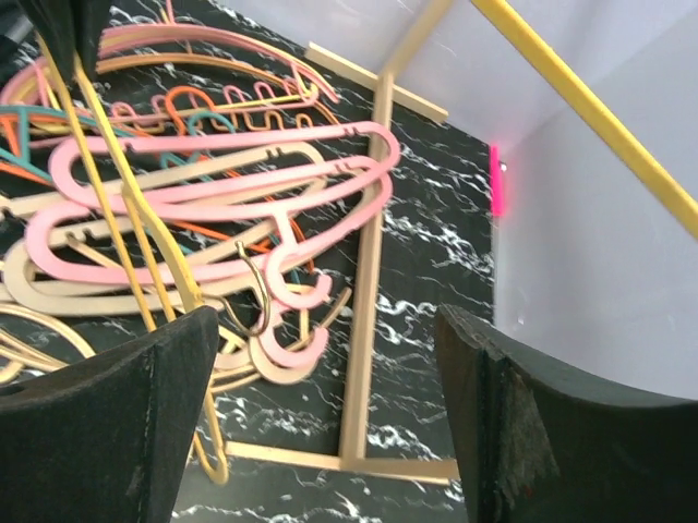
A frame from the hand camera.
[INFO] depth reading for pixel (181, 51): 22.7 in
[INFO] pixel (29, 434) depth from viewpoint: 2.3 in
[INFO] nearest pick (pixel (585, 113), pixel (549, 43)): pixel (585, 113)
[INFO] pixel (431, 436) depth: 21.6 in
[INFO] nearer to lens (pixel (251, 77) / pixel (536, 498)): pixel (536, 498)
